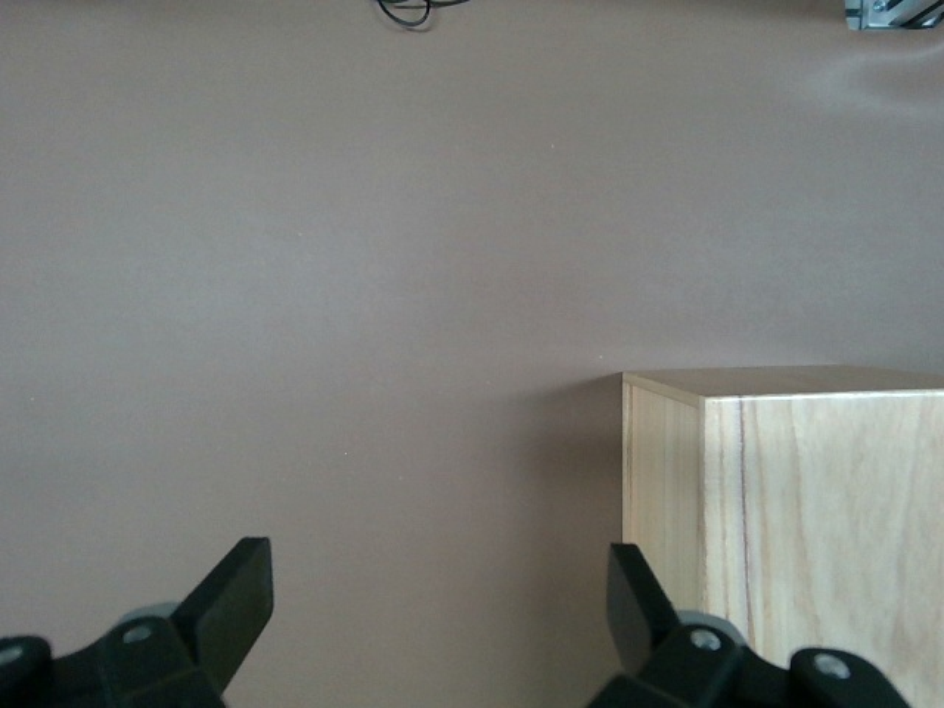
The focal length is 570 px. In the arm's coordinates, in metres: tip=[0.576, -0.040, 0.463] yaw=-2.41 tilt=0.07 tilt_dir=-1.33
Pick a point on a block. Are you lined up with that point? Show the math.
Block: at (785, 486)
Going straight down, the gripper lands at: (454, 405)
Gap right in the picture ≈ 0.254 m
Gap up in the picture ≈ -0.045 m
Picture right, in the arm's axes = (cos(yaw), sin(yaw)) = (cos(-2.41), sin(-2.41)) = (-0.744, -0.668)
Picture up, in the arm's axes = (-sin(yaw), cos(yaw)) = (0.668, -0.744)
Move = gap right × picture right + gap up × picture up = 0.254 × (-0.744, -0.668) + (-0.045) × (0.668, -0.744) = (-0.219, -0.136) m
Target = tip + move = (0.576, -0.040) + (-0.219, -0.136) = (0.357, -0.176) m
Length of the move = √((-0.219)² + (-0.136)²) = 0.258 m
Lined up (within 0.02 m)? 0.258 ≥ 0.02, so no
